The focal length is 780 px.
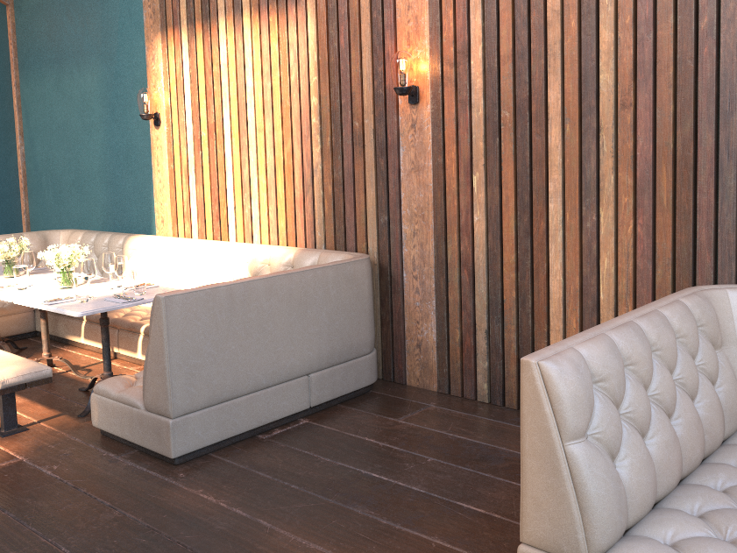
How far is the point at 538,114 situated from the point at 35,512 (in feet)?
10.3

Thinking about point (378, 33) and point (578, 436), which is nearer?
point (578, 436)

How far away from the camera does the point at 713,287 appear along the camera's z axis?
353cm

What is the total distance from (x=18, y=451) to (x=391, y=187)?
2.62 meters

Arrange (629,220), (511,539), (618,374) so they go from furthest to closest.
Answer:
(629,220), (511,539), (618,374)

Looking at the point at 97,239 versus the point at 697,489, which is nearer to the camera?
the point at 697,489

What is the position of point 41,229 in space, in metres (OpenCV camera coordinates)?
(-3.52, -0.51, 8.23)

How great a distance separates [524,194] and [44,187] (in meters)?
5.74

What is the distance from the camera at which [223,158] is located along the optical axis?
597 centimetres

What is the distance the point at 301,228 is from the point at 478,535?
289 centimetres

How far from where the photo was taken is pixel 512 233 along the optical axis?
439 centimetres

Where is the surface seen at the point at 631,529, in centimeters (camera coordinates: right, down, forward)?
(84, 81, 257)

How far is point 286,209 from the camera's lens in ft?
18.4

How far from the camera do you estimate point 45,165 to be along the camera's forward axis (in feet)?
26.3

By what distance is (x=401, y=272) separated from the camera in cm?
498

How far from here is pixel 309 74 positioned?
17.3 ft

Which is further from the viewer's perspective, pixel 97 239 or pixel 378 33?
pixel 97 239

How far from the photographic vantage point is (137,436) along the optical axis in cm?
399

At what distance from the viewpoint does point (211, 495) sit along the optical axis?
353 centimetres

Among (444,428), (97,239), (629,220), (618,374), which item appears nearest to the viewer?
(618,374)

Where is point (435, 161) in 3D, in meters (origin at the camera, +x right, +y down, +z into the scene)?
(0.40, -0.69, 4.66)

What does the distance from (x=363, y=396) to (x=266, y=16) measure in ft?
9.04

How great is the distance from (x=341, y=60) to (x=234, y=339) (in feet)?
6.82
